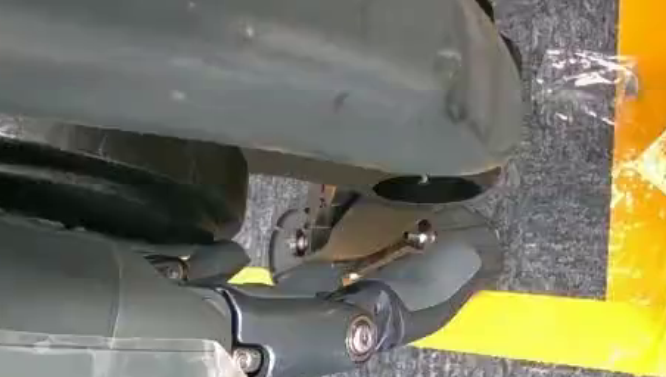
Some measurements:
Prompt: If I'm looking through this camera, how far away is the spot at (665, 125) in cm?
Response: 65.7 cm

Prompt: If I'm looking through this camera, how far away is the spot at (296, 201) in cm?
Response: 74.1 cm

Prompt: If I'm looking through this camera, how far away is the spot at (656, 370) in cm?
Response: 61.3 cm

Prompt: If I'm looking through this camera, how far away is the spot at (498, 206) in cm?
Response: 68.9 cm

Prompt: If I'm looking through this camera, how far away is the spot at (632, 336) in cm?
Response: 62.6 cm

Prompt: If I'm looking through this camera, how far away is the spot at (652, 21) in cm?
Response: 68.4 cm

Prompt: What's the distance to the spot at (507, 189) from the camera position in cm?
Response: 69.0 cm

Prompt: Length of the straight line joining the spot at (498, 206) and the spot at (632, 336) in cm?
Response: 17.5 cm

